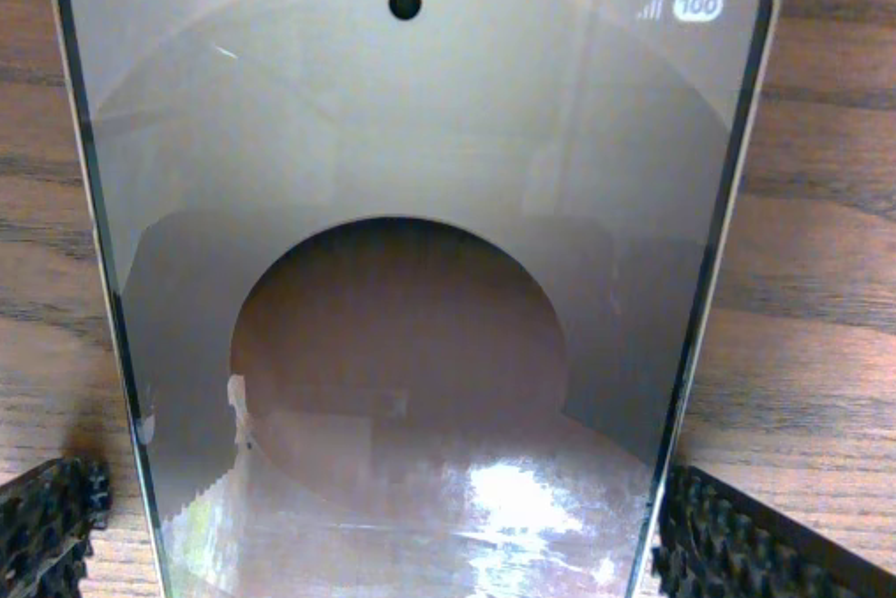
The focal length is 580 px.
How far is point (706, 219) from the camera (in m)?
0.070
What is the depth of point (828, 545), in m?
0.066
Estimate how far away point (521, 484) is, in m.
0.087
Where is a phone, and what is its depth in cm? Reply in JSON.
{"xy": [413, 161], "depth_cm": 6.8}
